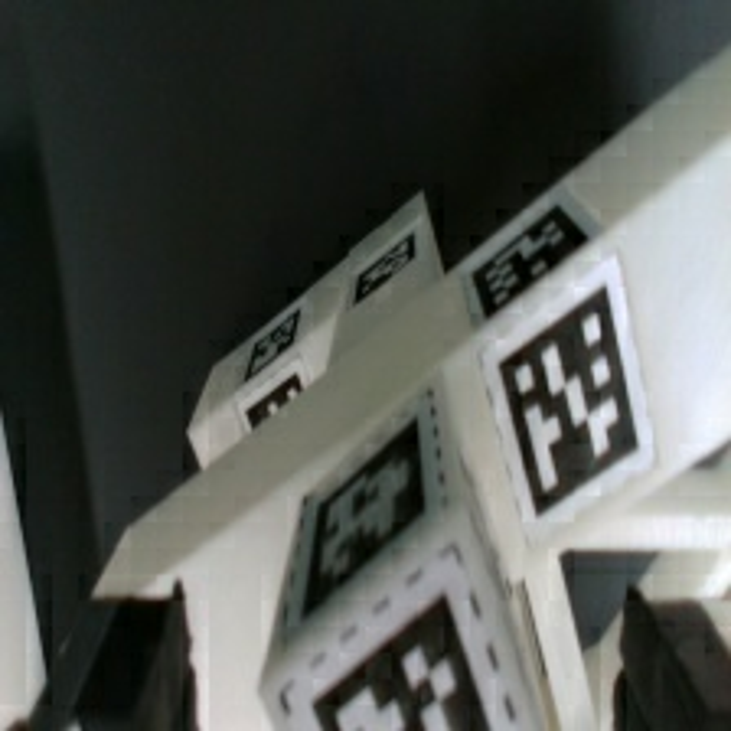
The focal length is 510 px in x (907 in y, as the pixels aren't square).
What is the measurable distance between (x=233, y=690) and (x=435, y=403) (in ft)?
0.199

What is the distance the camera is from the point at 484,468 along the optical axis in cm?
9.6

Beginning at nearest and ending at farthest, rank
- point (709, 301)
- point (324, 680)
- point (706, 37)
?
point (324, 680) < point (709, 301) < point (706, 37)

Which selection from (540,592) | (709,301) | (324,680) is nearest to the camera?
(324,680)

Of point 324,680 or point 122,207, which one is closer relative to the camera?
point 324,680

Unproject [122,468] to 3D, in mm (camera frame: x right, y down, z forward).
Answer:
(-104, 26, 216)

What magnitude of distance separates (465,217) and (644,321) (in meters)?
0.104

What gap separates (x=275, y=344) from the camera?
18.3 centimetres

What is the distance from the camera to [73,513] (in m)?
0.222

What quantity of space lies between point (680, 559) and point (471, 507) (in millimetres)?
73

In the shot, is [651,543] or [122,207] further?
[122,207]

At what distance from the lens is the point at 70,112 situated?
0.188 metres

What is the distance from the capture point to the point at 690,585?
0.110 m

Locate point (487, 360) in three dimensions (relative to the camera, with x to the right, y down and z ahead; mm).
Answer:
(21, 0, 92)

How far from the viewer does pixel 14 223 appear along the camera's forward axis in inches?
7.79

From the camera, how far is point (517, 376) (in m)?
0.093

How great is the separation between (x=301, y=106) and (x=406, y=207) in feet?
0.139

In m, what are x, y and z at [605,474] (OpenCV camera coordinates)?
(0.043, 0.012, 0.095)

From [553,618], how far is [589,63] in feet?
0.378

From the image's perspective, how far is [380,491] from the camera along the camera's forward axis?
0.078 meters

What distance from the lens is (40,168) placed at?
19.3 cm

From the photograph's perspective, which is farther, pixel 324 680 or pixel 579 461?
pixel 579 461

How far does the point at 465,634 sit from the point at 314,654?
19mm
